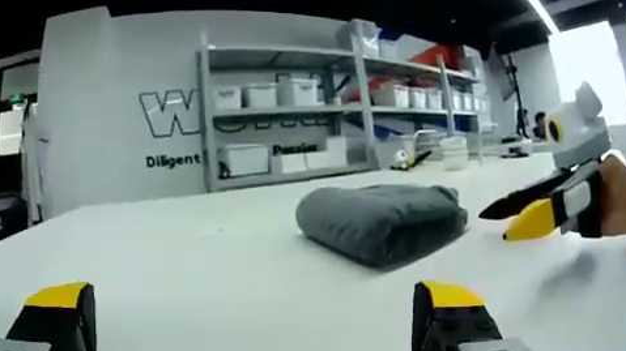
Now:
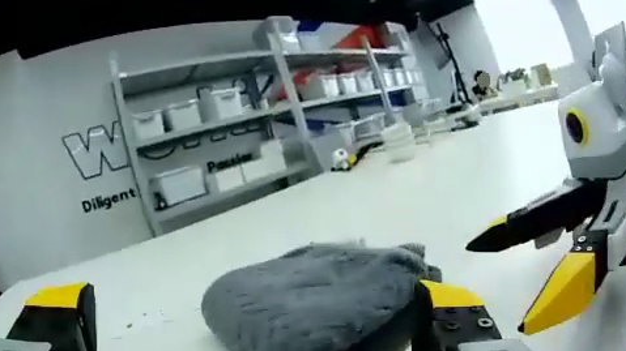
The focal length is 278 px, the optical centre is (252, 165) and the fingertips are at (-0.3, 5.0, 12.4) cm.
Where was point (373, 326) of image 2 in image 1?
[420, 218]
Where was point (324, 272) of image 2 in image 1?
[388, 192]
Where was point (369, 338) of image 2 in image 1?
[418, 225]
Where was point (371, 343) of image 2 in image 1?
[420, 232]
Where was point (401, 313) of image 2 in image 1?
[441, 221]
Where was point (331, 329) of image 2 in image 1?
[391, 211]
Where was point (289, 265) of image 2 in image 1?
[363, 190]
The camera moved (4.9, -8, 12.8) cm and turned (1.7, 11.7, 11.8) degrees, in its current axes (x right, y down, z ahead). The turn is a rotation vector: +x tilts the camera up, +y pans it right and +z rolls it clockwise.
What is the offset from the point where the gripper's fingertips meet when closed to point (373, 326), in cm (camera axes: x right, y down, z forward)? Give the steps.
Match in image 1: (420, 218)
Lens distortion: too large to triangulate
Depth by eye ≈ 15.1 cm
Right of the camera ≈ 8.1 cm
Down from the camera ≈ 10.9 cm
Offset = (right, down, depth) − fingertips = (8.1, 10.9, 15.1) − (-0.3, 5.0, 12.4) = (8.4, 5.9, 2.7) cm
Would the fingertips close on that exact spot? no
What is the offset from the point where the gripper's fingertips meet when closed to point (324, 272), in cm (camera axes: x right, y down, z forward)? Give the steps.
Match in image 1: (388, 192)
Lens distortion: too large to triangulate
Depth by eye ≈ 23.1 cm
Right of the camera ≈ 6.5 cm
Down from the camera ≈ 9.6 cm
Offset = (right, down, depth) − fingertips = (6.5, 9.6, 23.1) − (-0.3, 5.0, 12.4) = (6.8, 4.6, 10.7) cm
Would the fingertips close on that exact spot? no
